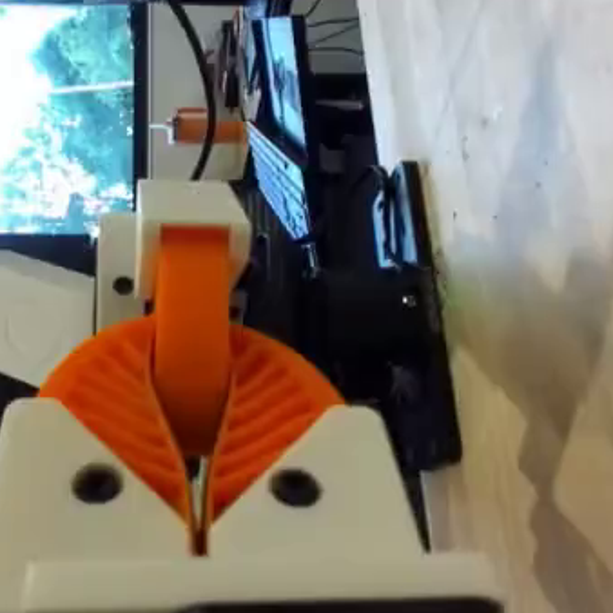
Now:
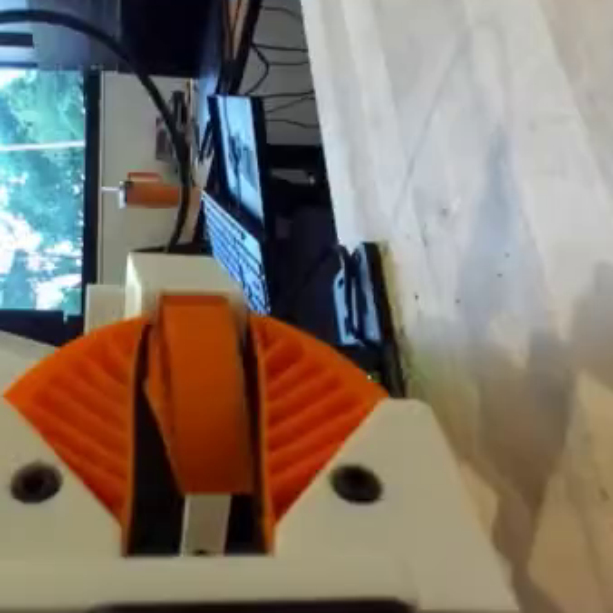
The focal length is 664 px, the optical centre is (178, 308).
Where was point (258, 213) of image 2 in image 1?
[300, 140]
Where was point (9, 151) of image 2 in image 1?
[62, 93]
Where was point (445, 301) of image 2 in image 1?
[483, 218]
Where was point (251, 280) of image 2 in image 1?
[295, 211]
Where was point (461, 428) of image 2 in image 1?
[495, 349]
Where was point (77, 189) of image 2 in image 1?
[129, 130]
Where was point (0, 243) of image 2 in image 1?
[56, 188]
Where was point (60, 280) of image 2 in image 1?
hidden
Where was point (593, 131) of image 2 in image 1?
out of view
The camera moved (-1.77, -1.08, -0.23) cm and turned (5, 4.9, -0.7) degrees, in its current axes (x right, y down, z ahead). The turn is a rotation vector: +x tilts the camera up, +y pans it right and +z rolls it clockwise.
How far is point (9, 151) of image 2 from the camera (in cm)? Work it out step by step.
Match in image 1: (62, 93)
Lens distortion: small
With the camera's turn undone = (62, 93) rotated by (-5, -4.9, 0.7) degrees = (8, 150)
Parallax in x = 8 − 9 = -1 px, too small to triangulate
Depth ≈ 316.0 cm
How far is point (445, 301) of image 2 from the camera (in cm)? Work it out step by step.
Match in image 1: (483, 218)
Lens distortion: small
With the camera's turn undone = (483, 218) rotated by (-5, -4.9, 0.7) degrees = (415, 282)
Parallax in x = 415 − 445 = -30 px
Pixels from centre = 415 − 178 = 237 px
Depth = (focal length × move right − pixels from centre × move ahead) ÷ parallax = (664 × (-1.77) − 237 × (-0.23)) ÷ (-30) = (-1175.28 − (-54.51)) ÷ (-30) = -1120.77 ÷ (-30) = 37.4 cm
